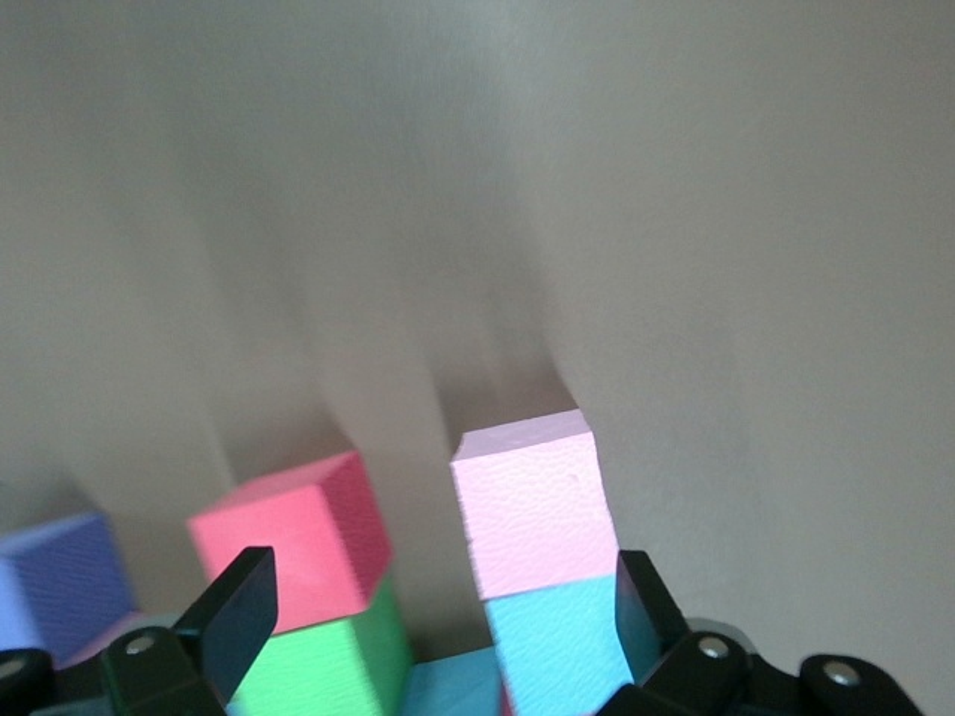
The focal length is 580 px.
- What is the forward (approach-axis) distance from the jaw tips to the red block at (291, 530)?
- 8.3 cm.
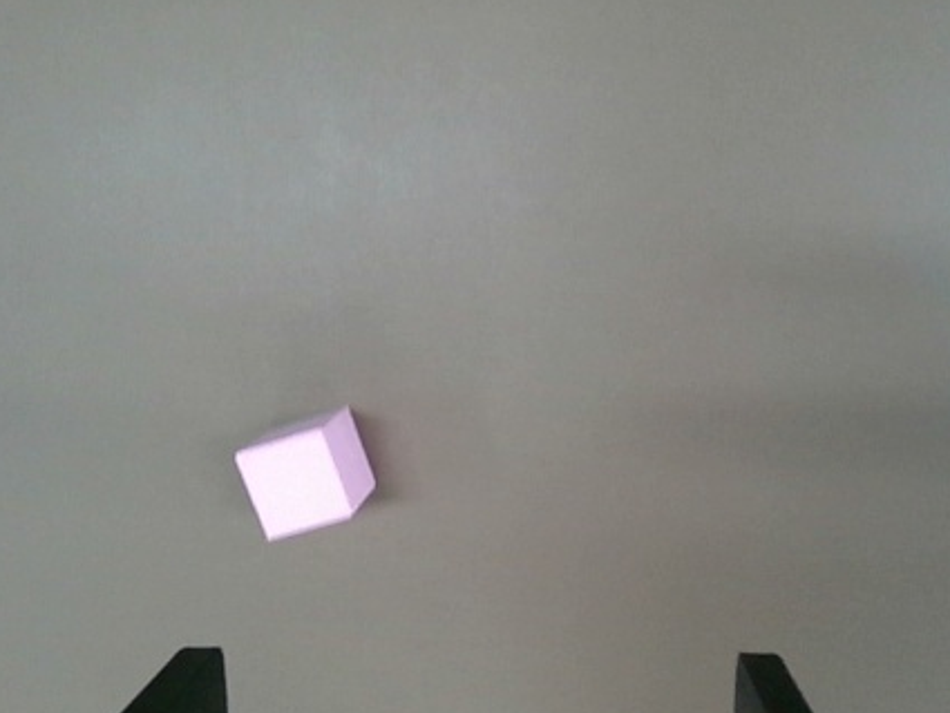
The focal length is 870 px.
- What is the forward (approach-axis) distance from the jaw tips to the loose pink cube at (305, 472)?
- 38.3 cm.
